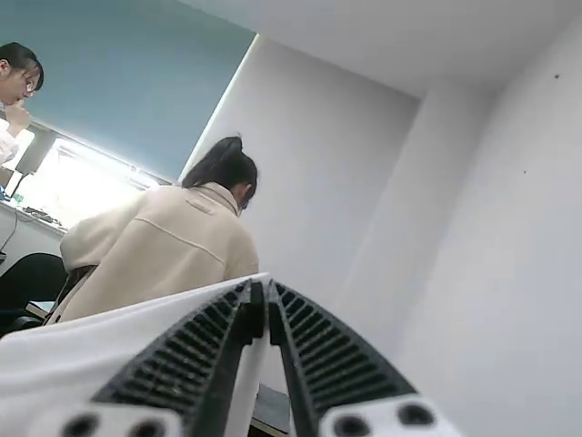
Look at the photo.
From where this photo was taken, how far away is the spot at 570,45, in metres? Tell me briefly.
1.44 meters from the camera.
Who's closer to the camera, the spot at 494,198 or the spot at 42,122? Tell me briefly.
Should be the spot at 494,198.
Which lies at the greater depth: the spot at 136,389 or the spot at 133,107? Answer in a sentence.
The spot at 133,107 is more distant.
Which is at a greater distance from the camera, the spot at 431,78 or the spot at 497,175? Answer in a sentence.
That would be the spot at 431,78.
